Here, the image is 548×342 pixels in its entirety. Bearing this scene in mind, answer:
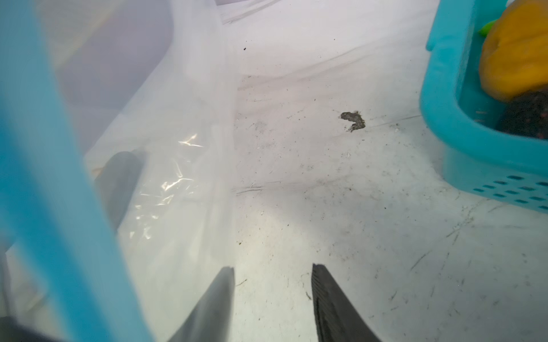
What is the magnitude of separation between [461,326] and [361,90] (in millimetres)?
219

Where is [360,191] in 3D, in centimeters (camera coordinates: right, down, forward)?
(8.8, 2.5, 18.7)

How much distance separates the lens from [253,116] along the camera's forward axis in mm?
287

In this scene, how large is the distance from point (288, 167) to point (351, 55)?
0.586 ft

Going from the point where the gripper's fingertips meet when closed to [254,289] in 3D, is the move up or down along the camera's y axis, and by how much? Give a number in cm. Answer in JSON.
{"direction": "down", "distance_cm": 6.2}

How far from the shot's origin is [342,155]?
210 mm

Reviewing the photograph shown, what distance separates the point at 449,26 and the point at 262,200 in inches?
7.61

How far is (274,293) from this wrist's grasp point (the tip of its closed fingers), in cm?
10.2

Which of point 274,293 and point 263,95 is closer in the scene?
point 274,293

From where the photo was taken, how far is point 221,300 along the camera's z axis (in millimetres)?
76

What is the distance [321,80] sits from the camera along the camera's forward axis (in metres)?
0.269

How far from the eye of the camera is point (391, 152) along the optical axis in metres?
0.192

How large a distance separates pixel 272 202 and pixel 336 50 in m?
0.229

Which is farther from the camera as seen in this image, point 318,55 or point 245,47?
point 245,47

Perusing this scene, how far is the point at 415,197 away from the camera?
16.9 centimetres

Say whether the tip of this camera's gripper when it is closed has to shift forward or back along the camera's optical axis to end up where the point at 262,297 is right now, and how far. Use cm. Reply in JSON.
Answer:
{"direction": "forward", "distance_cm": 8.4}

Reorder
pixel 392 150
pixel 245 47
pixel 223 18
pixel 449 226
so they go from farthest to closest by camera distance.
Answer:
pixel 223 18 → pixel 245 47 → pixel 392 150 → pixel 449 226

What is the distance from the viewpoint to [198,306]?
0.199m

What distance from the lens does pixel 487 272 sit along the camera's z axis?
0.441 feet

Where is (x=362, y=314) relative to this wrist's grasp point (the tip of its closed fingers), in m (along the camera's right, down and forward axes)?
(0.072, 0.058, 0.054)

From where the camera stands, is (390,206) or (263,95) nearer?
(390,206)

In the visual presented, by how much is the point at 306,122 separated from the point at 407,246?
0.159 meters

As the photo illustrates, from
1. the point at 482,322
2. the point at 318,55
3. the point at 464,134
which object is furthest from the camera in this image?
the point at 318,55

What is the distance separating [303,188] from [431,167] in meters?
0.118

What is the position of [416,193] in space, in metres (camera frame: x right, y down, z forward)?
(0.129, 0.024, 0.170)

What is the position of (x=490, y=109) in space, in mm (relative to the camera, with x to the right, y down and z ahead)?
(201, -48, 175)

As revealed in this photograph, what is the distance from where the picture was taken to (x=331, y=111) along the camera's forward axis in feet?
0.789
